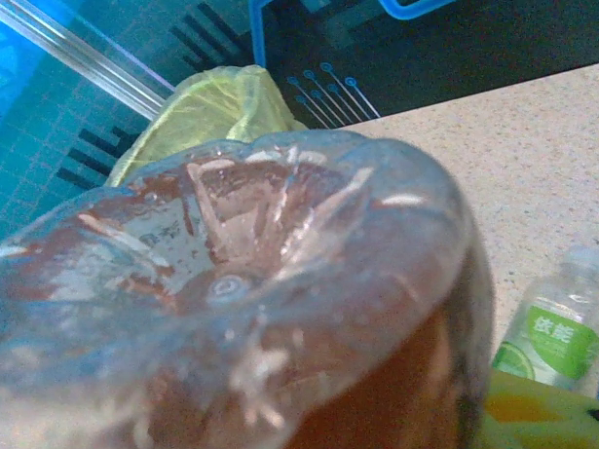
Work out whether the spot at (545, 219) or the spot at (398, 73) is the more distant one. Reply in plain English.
The spot at (398, 73) is more distant.

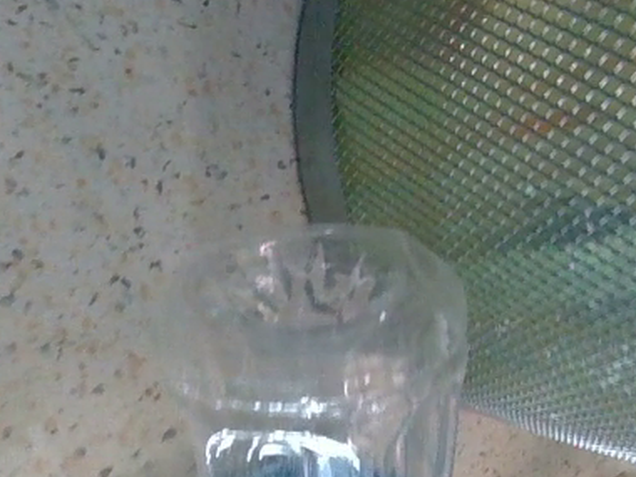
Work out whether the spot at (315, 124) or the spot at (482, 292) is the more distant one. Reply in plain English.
The spot at (315, 124) is more distant.

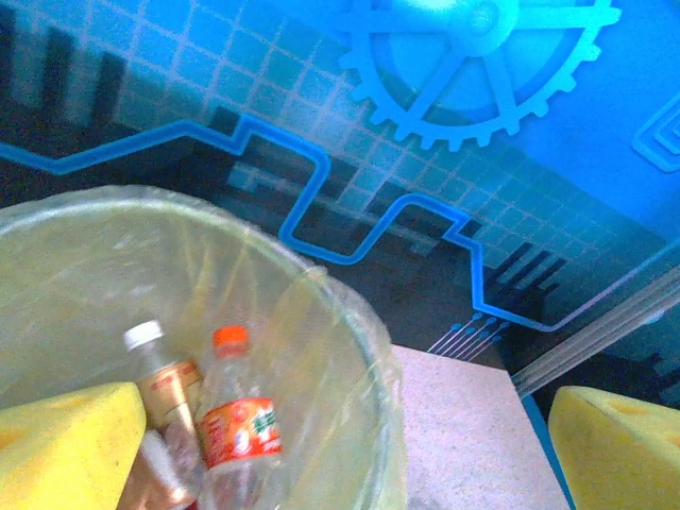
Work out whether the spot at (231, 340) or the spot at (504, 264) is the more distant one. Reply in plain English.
The spot at (504, 264) is more distant.

